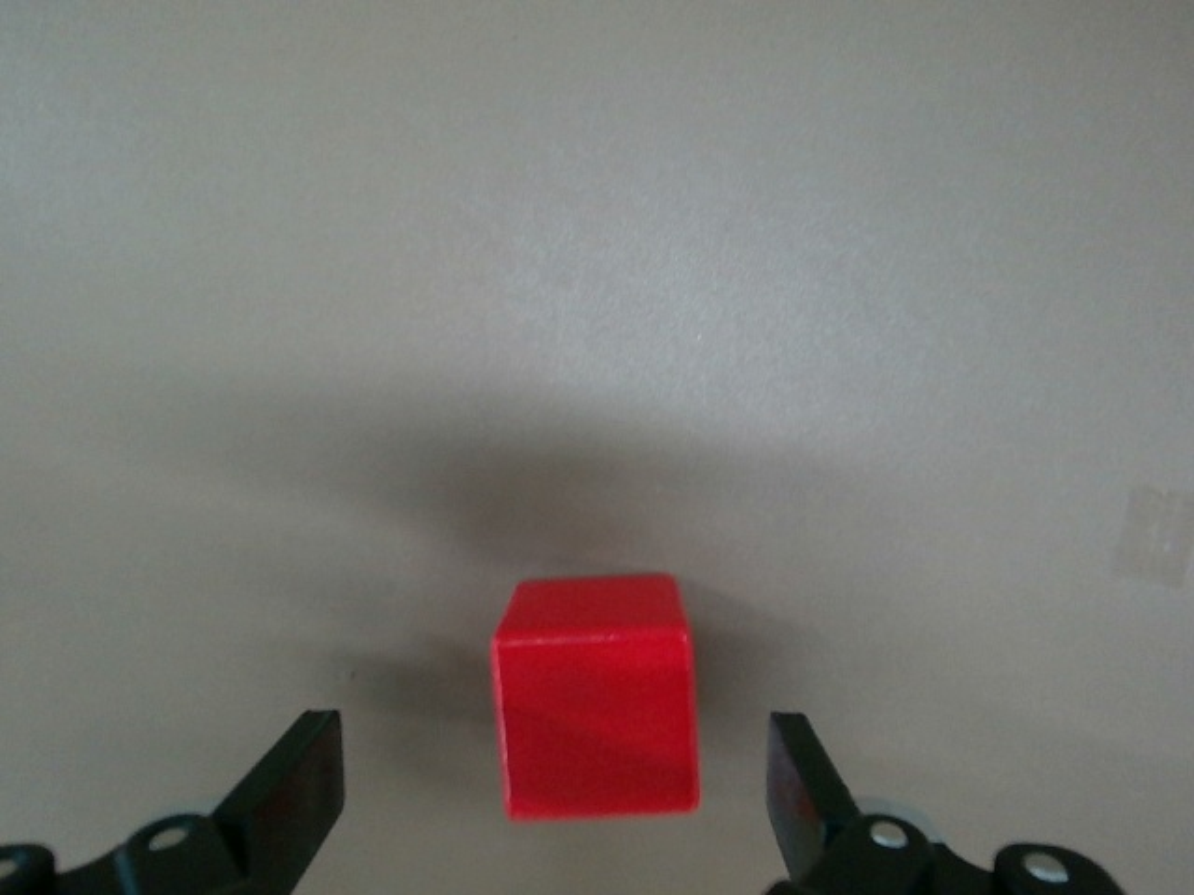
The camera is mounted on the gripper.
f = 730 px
Any idea how wide the red block at (594, 694) is, in centimeters? Tell me briefly.
=> About 4.8 cm, judging by the image.
In this picture, how far from the camera is the red block at (594, 694), in centimeters? Tell me briefly.
=> About 17.8 cm.
